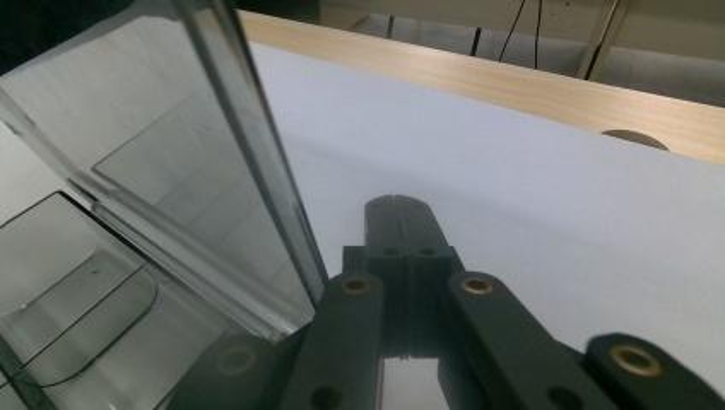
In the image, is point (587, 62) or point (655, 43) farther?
point (587, 62)

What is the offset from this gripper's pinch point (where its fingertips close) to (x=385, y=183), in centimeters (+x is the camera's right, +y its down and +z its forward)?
(0.6, -1.9, 11.7)

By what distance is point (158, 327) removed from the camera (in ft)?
0.58

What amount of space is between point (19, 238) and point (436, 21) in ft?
4.81

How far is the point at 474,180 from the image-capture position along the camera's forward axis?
22.4 cm

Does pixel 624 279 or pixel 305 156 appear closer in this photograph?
pixel 624 279

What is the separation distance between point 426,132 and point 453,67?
0.14 metres

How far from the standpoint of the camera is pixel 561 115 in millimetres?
296

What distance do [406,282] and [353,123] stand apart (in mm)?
210

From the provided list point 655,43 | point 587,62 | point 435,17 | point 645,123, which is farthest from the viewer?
point 435,17

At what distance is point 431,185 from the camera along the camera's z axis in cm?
22.5

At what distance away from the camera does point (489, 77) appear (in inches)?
13.40

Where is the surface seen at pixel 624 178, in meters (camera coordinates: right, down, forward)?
(0.153, -0.015, 0.215)

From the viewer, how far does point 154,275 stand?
0.640ft

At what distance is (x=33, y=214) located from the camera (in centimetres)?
17.7

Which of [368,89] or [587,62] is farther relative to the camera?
[587,62]

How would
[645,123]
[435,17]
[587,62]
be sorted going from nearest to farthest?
[645,123]
[587,62]
[435,17]

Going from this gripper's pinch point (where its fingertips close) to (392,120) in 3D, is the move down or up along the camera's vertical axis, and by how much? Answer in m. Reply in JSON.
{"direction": "up", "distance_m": 0.068}

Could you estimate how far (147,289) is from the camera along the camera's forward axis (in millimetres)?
191

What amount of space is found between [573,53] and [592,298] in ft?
5.65

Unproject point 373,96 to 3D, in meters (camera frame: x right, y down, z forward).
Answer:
(0.009, -0.086, 0.295)

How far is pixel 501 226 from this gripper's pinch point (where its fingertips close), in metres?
0.11

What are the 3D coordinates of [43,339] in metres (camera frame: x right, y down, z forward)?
(-0.154, 0.065, 0.178)

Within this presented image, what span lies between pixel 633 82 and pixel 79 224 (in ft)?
5.50

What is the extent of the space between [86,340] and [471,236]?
0.644 feet

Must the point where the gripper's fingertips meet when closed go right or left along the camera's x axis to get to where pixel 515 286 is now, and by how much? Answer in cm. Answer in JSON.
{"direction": "right", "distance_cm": 6.4}

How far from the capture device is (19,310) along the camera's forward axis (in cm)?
19.1
